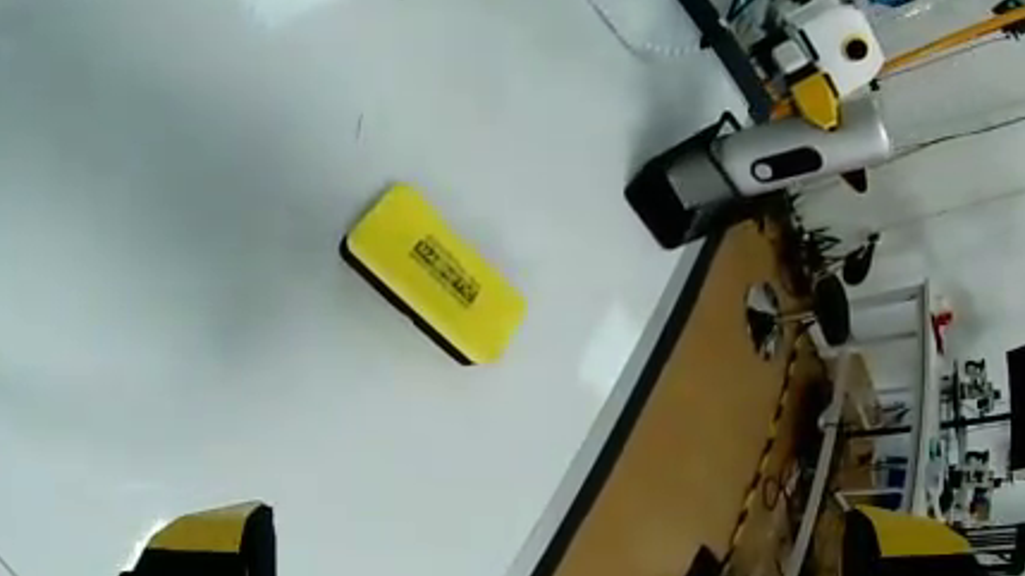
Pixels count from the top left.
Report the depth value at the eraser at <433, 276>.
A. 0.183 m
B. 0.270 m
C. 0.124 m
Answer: B
